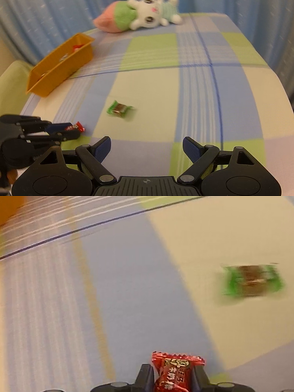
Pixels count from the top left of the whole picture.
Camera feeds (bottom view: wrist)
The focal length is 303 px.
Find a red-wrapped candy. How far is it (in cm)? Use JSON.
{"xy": [175, 378], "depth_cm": 15.3}
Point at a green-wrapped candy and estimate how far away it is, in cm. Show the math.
Pixel: (252, 281)
Edge pixels: (252, 265), (254, 296)
Span in pixels = sqrt((254 - 252)**2 + (296 - 265)**2) = 31 px
Real span ~ 2.3 cm
Distance = focal length * real span / span in pixels = 303 * 2.3 / 31 = 22.5 cm
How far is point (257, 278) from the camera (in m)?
0.213
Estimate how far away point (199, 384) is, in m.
0.115
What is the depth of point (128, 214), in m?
0.281
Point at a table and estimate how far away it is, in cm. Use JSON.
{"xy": [262, 212], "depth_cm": 27.8}
